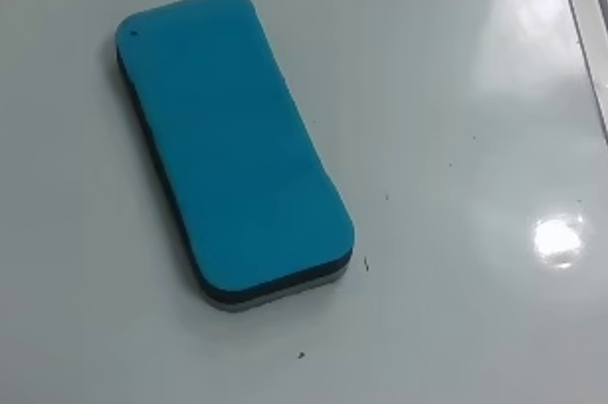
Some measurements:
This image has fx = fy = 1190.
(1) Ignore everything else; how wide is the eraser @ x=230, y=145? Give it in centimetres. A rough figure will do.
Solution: I'd put it at 5 centimetres.
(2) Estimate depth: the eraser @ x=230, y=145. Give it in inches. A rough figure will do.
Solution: Maybe 15 inches.
